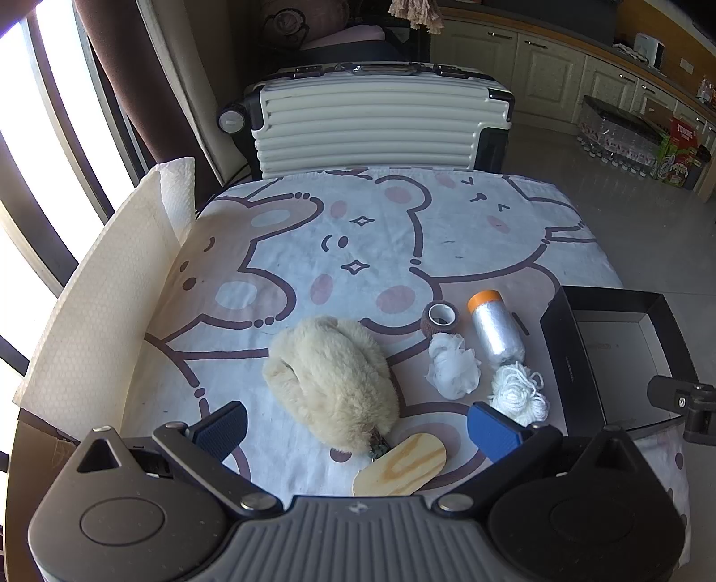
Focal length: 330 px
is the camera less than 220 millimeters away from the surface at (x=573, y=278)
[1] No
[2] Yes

[1] No

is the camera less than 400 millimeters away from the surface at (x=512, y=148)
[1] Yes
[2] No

[2] No

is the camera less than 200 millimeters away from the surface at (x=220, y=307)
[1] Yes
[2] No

[2] No

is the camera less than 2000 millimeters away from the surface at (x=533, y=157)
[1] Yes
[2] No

[1] Yes

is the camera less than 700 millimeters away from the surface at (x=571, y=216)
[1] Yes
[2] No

[1] Yes

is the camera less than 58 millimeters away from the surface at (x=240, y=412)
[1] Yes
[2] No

[2] No

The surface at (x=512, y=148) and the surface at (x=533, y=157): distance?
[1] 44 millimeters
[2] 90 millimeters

[2] 90 millimeters

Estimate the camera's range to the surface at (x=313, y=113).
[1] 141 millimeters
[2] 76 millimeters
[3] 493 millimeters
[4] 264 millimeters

[3] 493 millimeters

